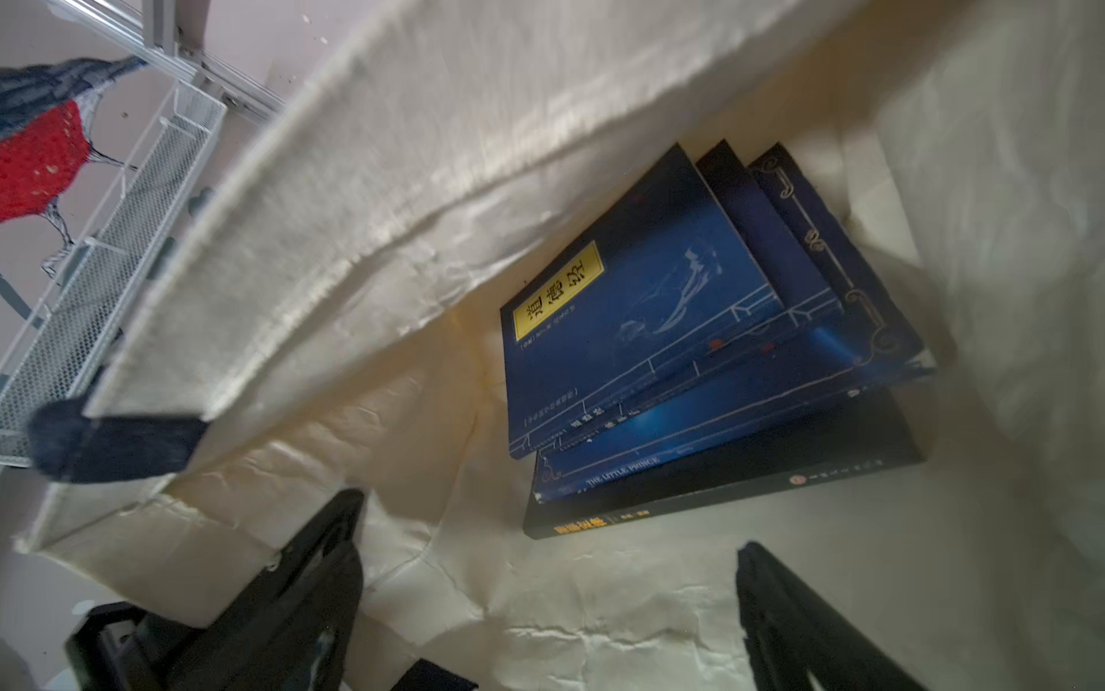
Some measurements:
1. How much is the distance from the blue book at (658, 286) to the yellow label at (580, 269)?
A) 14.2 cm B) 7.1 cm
B
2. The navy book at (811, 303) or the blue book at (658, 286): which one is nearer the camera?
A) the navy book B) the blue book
A
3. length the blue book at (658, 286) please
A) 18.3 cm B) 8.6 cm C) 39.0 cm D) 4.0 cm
A
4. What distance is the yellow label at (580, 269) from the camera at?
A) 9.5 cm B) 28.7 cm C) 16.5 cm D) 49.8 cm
B
